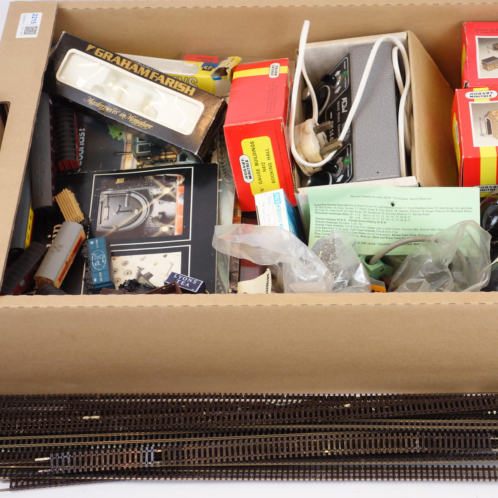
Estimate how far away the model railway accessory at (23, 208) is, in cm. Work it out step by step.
Opposite edges: (29, 162), (7, 267)
Real span ≈ 9.9 cm
Span in pixels = sqrt((29 - 7)^2 + (267 - 162)^2) = 107 px
Focal length ≈ 1320 px
Distance from the camera = focal length * real span / span in pixels = 1320 * 9.9 / 107 = 122.1 cm
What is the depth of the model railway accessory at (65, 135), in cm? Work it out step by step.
Opposite edges: (65, 107), (67, 170)
Real span ≈ 6.3 cm
Span in pixels = sqrt((67 - 65)^2 + (170 - 107)^2) = 63 px
Distance from the camera = focal length * real span / span in pixels = 1320 * 6.3 / 63 = 132.0 cm
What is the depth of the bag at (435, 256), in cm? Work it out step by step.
Opposite edges: (391, 276), (489, 276)
Real span ≈ 8.5 cm
Span in pixels = 489 - 391 = 98 px
Distance from the camera = focal length * real span / span in pixels = 1320 * 8.5 / 98 = 114.5 cm
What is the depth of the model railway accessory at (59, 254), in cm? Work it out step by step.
Opposite edges: (74, 221), (39, 288)
Real span ≈ 7.0 cm
Span in pixels = sqrt((74 - 39)^2 + (288 - 221)^2) = 76 px
Distance from the camera = focal length * real span / span in pixels = 1320 * 7.0 / 76 = 121.6 cm
